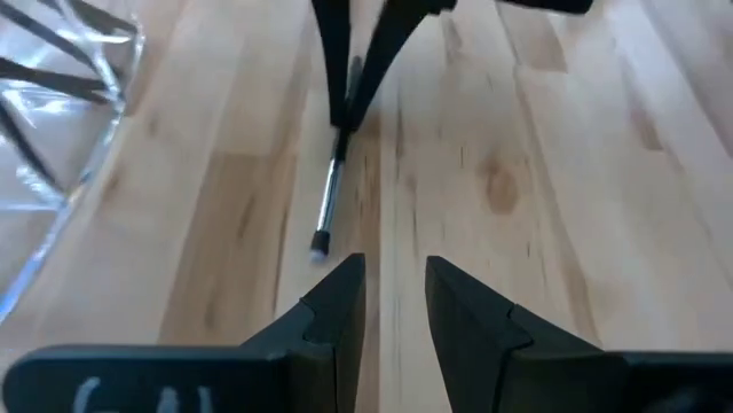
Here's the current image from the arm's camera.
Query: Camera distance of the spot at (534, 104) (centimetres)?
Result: 23.4
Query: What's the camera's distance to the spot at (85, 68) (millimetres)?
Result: 209
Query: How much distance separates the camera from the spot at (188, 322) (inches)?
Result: 5.9
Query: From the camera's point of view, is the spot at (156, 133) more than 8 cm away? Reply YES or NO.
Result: YES
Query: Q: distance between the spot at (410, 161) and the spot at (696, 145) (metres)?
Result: 0.187
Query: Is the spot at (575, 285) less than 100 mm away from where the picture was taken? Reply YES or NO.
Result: NO
